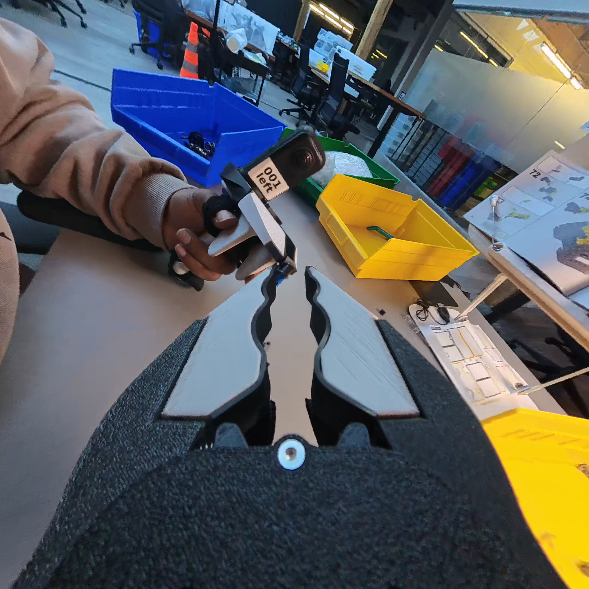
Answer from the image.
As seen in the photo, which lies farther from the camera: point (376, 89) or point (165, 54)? Point (165, 54).
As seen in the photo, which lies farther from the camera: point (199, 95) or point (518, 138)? Point (518, 138).
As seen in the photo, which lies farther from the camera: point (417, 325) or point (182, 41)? Point (182, 41).
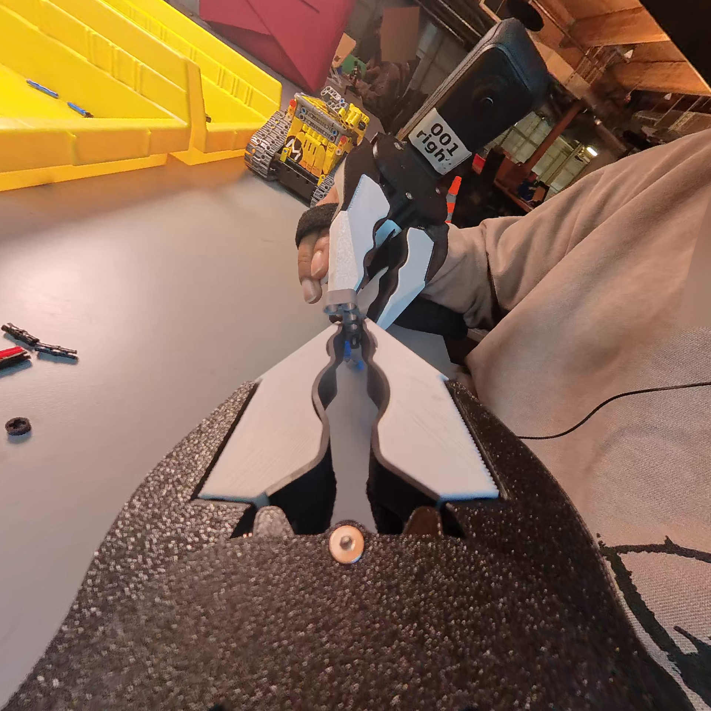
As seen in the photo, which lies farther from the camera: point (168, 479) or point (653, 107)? Point (653, 107).
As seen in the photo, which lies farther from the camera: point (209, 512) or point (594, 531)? Point (594, 531).
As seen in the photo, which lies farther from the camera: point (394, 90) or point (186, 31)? Point (394, 90).
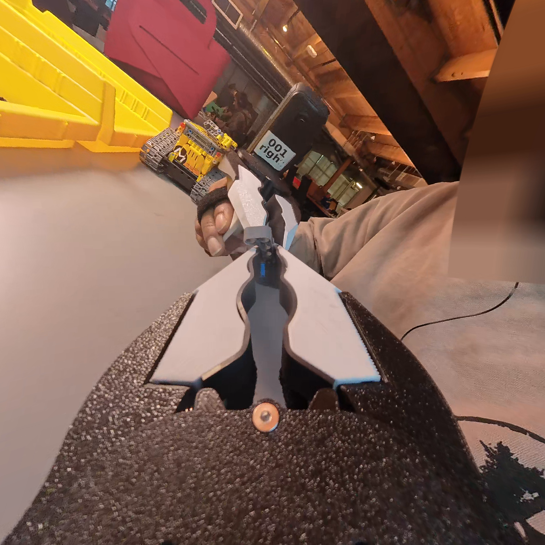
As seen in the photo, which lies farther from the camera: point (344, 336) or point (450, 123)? Point (450, 123).
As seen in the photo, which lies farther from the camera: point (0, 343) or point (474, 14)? Point (474, 14).
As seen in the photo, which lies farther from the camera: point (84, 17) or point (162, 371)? Point (84, 17).
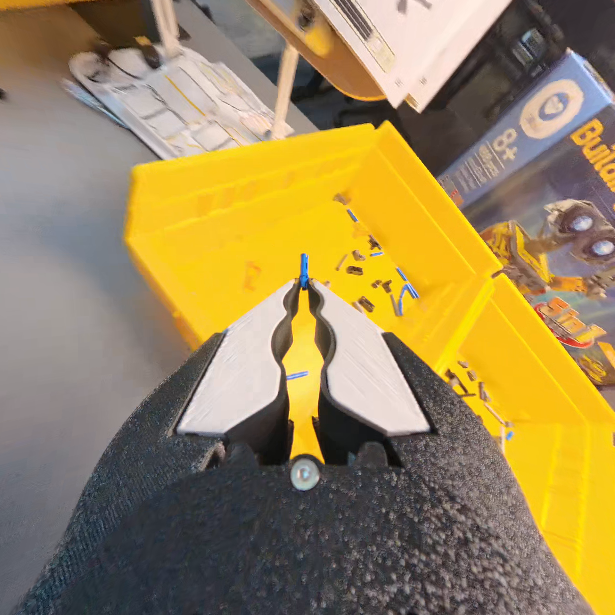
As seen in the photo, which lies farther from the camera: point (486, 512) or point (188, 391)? Point (188, 391).
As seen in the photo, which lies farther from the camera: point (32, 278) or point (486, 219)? Point (486, 219).
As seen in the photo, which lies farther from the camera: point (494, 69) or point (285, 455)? Point (494, 69).
